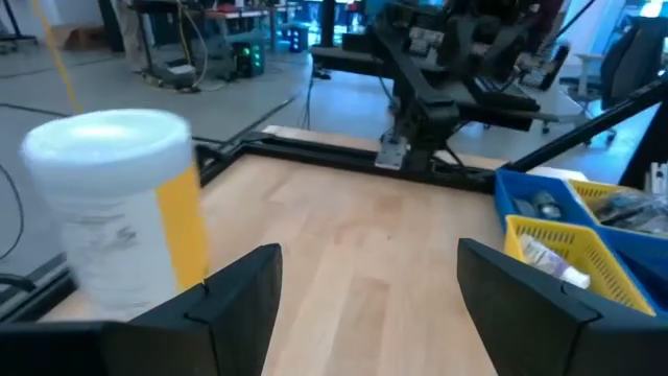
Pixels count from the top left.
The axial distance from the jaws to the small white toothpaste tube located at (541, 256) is 10.7 in.
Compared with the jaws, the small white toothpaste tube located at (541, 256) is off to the right.
